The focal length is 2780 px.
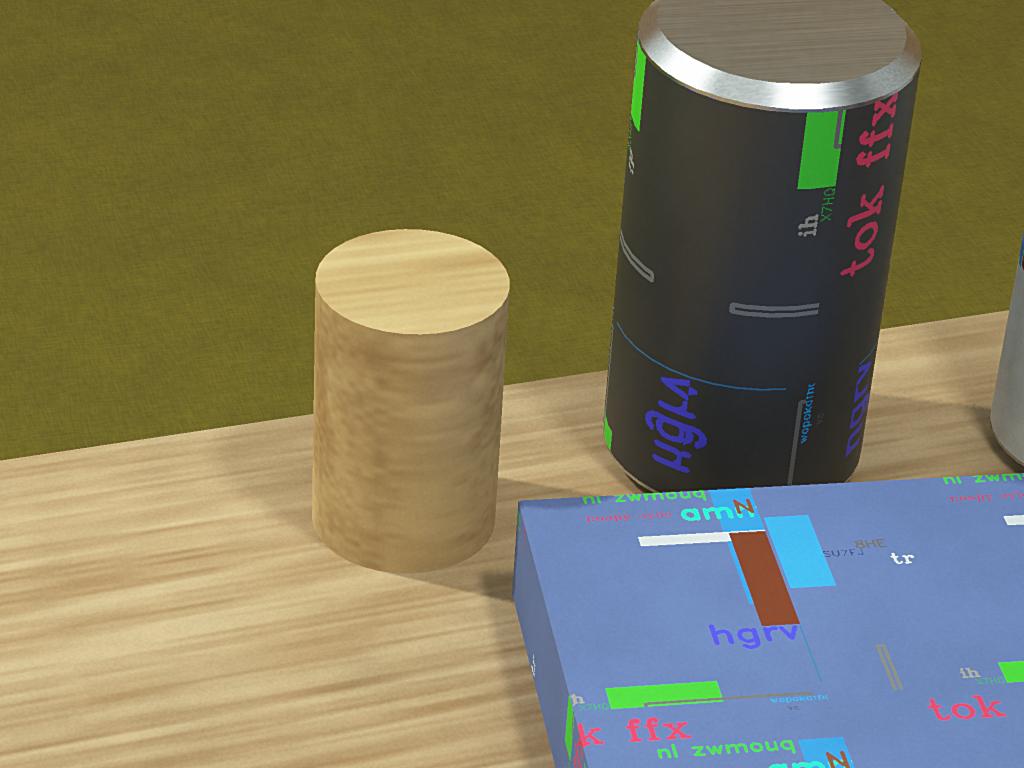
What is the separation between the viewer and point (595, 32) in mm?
2561

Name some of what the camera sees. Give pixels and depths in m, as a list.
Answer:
- cylinder [408, 399]: 0.635 m

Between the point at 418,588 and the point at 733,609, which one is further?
the point at 418,588

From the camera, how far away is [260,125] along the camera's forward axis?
2386mm

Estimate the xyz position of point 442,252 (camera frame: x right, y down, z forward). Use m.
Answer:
(-0.016, -0.031, 0.654)

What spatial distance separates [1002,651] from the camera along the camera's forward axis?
60.6cm

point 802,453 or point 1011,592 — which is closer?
point 1011,592

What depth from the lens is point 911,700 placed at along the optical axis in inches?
23.27

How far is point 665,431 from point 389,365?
8.2 centimetres

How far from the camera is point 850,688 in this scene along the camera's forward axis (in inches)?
23.36

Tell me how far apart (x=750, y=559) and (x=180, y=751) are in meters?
0.134

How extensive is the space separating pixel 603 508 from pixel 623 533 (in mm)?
10

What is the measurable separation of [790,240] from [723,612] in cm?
8.9

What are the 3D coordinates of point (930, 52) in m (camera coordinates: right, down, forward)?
(0.386, -0.306, 2.563)

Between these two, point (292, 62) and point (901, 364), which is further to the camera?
point (292, 62)

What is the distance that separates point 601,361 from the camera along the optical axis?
211.7 cm

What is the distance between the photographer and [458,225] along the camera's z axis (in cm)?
226.9

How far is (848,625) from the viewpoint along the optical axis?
2.004ft
